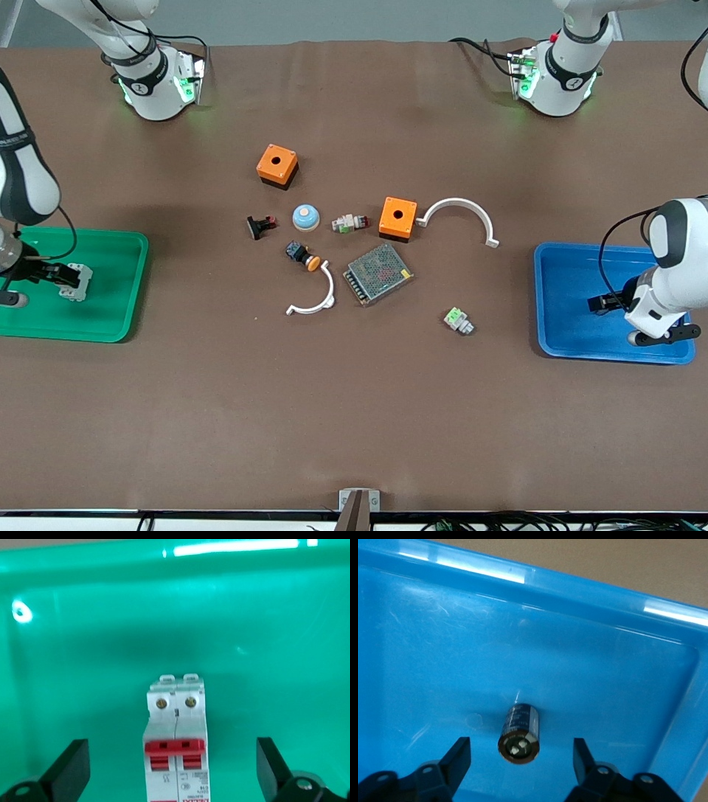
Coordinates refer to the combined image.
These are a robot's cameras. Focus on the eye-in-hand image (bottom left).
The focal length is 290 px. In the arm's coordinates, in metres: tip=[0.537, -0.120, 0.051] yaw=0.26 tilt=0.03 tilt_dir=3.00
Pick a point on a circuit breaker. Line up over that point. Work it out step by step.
Circuit breaker: pixel (176, 741)
Where the gripper would land: (172, 744)
Offset right in the image: about 0.003 m
Offset up in the image: about 0.006 m
Image right, in the arm's axes = (cos(yaw), sin(yaw)) = (cos(0.26), sin(0.26)) = (0.966, 0.257)
Image up, in the arm's axes = (-sin(yaw), cos(yaw)) = (-0.257, 0.966)
Move = offset right * image right + offset up * image up = 0.003 * (0.966, 0.257) + 0.006 * (-0.257, 0.966) = (0.001, 0.007) m
Target = tip + move = (0.537, -0.120) + (0.001, 0.007) = (0.538, -0.113) m
Distance to move = sqrt(0.001^2 + 0.007^2) = 0.007 m
Lined up already (within 0.02 m)? 0.007 < 0.02, so yes
